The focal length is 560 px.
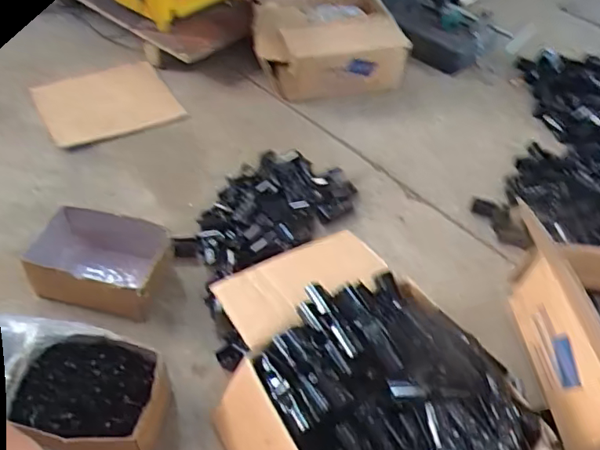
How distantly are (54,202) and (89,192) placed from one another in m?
0.076

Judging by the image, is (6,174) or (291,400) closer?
(291,400)

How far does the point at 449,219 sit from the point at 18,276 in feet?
2.808

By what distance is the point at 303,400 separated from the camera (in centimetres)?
73.0

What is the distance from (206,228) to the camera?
3.599ft

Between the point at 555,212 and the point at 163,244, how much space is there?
79.8 cm

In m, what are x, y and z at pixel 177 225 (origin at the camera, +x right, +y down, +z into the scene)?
(-0.244, 0.001, 1.118)

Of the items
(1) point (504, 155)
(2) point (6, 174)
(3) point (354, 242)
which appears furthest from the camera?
(1) point (504, 155)

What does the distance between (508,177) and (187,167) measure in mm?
719

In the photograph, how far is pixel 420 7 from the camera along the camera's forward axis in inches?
65.84

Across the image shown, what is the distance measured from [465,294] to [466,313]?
0.035m

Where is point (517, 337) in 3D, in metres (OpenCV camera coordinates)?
(0.391, 0.203, 1.007)

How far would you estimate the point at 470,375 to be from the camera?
29.67 inches

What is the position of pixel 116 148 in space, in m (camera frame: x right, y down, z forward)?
(-0.450, -0.187, 1.372)

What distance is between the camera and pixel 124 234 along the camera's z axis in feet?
3.334

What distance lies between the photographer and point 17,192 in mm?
1115

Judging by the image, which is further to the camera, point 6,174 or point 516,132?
point 516,132

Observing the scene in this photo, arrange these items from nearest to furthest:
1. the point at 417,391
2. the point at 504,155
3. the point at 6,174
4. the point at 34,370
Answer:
1. the point at 417,391
2. the point at 34,370
3. the point at 6,174
4. the point at 504,155

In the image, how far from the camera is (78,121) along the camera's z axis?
1530mm

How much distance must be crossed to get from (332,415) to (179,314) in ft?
1.197

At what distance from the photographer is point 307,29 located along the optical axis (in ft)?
4.391

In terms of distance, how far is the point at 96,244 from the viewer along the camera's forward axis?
3.421ft

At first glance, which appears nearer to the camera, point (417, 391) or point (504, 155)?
point (417, 391)
